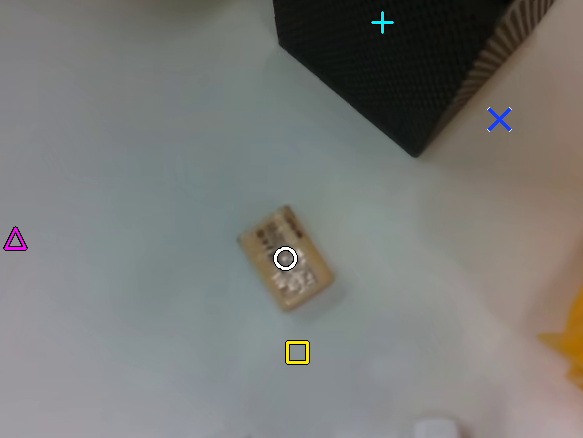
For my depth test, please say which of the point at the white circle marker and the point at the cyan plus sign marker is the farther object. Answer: point at the white circle marker
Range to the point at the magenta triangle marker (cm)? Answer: 22.3
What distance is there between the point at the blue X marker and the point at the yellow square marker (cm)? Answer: 11.5
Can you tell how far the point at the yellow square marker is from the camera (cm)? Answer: 21.1
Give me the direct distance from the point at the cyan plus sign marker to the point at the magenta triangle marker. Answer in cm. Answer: 15.5
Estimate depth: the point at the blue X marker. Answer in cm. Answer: 22.4
